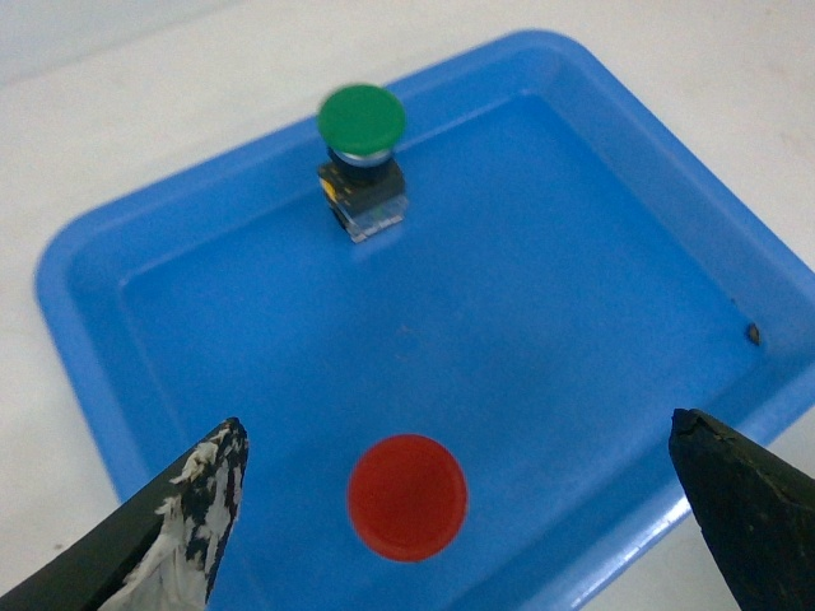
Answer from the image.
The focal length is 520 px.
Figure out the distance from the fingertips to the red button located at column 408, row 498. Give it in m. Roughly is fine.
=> Distance is 0.07 metres.
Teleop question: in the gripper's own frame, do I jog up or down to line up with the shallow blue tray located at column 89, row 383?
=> In the tool frame, pointing straight at the shallow blue tray located at column 89, row 383 requires the gripper to move down.
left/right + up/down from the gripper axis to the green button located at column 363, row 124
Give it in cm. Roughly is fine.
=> In the gripper's own frame, pointing the fingers straight at the green button located at column 363, row 124 calls for a shift of 3 centimetres left and 3 centimetres up.
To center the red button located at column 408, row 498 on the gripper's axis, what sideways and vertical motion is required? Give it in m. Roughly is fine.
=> The in-plane displacement from the gripper axis to the red button located at column 408, row 498 amounts to 0.01 metres left and 0.06 metres down.
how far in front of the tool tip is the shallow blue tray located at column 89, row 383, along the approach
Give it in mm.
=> 94 millimetres more.
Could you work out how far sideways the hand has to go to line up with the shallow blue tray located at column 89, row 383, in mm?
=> For the shallow blue tray located at column 89, row 383: 143 millimetres left.
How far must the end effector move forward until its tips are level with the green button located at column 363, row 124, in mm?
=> It's 153 millimetres.
